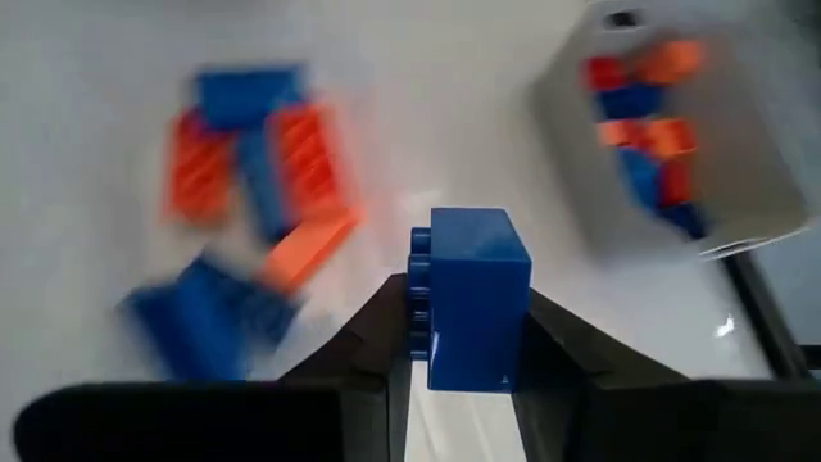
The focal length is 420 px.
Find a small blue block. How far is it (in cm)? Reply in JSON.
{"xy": [261, 168], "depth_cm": 23.6}
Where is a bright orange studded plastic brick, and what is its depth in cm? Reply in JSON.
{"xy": [303, 145], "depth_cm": 23.9}
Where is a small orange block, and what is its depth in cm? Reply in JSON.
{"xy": [200, 148], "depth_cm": 24.2}
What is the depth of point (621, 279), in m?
0.332
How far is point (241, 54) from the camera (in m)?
0.298
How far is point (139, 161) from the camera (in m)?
0.259
